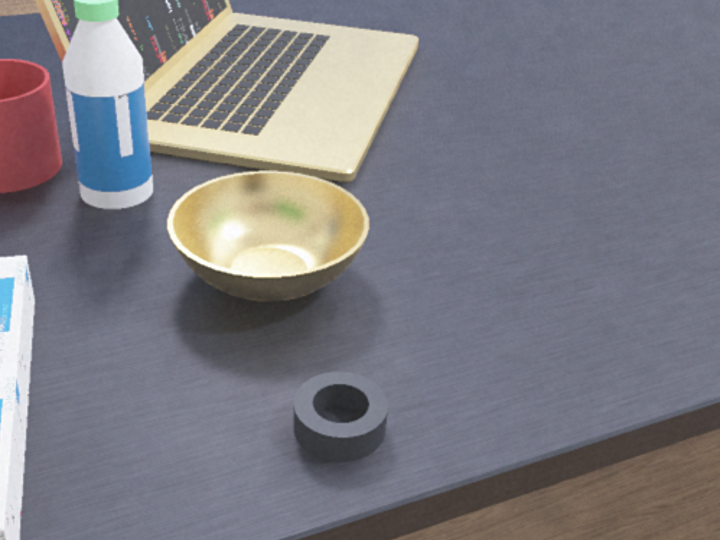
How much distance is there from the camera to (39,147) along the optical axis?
709 millimetres

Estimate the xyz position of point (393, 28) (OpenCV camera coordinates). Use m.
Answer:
(0.040, -0.290, 1.070)

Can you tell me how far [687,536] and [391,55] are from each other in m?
0.779

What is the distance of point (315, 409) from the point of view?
0.517 meters

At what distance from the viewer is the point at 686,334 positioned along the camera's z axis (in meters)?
0.606

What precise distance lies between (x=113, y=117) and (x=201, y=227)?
0.352ft

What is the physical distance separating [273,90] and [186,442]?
0.460m

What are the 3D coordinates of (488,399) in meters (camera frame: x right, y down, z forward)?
(0.078, 0.078, 0.542)

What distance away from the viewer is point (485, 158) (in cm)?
80.3

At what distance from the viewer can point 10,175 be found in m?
0.703

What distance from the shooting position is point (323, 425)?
489mm

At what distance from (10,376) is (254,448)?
13.8cm

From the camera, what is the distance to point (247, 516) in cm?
45.9

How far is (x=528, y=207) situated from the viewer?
735 mm

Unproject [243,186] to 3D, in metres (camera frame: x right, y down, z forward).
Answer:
(-0.087, -0.062, 0.664)

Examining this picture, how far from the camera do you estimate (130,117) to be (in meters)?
0.664

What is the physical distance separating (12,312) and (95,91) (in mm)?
194
